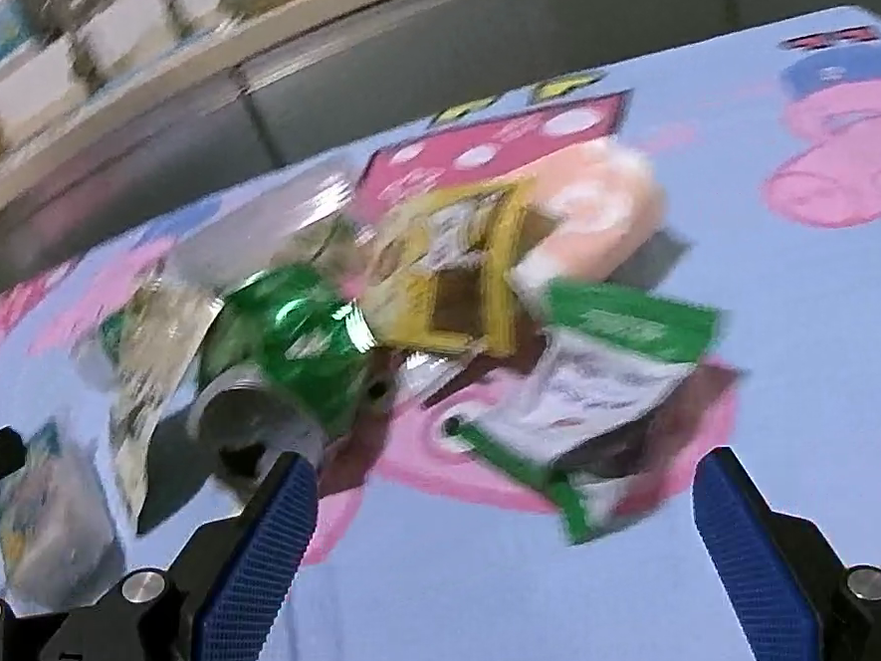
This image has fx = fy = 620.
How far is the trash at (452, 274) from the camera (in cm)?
27.3
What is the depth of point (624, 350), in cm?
22.0
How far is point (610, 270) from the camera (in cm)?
25.9
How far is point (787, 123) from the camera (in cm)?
33.4
